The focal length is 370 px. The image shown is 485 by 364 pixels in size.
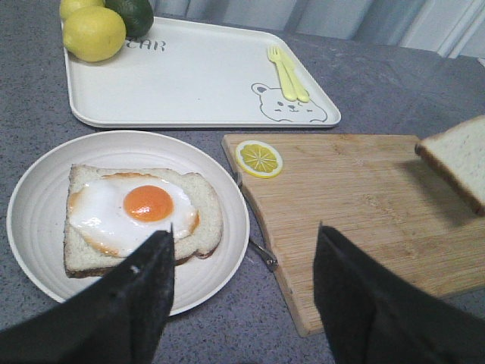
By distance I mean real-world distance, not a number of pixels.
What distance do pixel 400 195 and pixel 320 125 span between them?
0.15 metres

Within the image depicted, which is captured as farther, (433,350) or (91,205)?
(91,205)

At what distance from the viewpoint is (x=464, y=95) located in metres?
0.81

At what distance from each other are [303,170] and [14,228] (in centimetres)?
29.4

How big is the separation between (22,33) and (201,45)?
255 mm

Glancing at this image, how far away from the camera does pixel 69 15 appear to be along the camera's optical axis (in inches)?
19.00

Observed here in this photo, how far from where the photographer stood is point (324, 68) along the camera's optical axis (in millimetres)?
703

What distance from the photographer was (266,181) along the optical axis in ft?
1.34

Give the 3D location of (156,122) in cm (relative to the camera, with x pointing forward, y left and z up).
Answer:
(42.9, 10.0, 4.9)

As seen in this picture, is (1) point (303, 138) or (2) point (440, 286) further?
(1) point (303, 138)

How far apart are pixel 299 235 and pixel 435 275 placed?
0.15m

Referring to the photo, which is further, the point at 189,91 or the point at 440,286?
the point at 189,91

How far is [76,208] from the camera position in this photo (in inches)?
11.94

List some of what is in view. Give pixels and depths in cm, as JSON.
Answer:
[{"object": "sandwich", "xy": [137, 216], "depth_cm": 31.5}]

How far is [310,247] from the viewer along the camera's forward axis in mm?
363

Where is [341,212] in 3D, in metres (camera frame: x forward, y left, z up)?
(0.411, -0.109, -0.052)

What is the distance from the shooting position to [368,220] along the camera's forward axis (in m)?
0.41

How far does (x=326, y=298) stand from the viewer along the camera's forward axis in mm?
103
